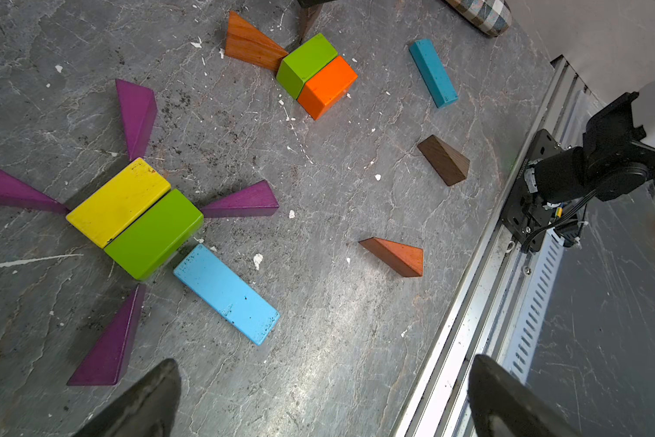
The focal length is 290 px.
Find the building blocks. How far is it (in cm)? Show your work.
Position in the image: (118, 202)
Edge pixels: (104, 185), (134, 220)
Size in pixels = √((134 - 104)² + (220 - 185)²) = 46 px
Actual size ≈ 3.1 cm
Distance from the camera = focal length × actual size / size in pixels = 290 × 3.1 / 46 = 19.5 cm
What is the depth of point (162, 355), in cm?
21.6
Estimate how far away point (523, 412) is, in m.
0.066
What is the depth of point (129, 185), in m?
0.207
